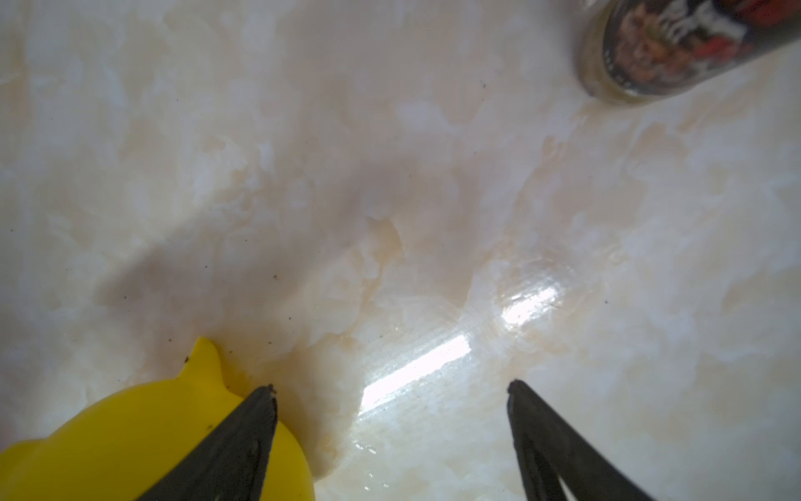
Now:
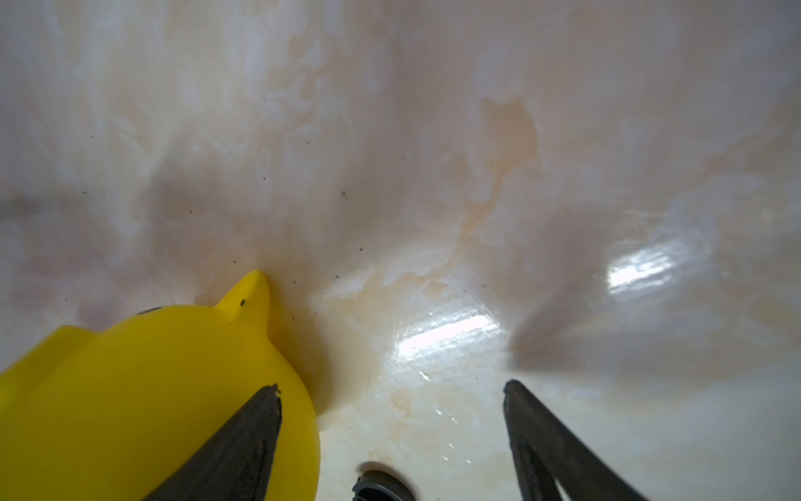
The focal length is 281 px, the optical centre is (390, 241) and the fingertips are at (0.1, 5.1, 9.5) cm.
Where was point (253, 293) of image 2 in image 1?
[197, 352]
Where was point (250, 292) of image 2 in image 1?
[195, 351]
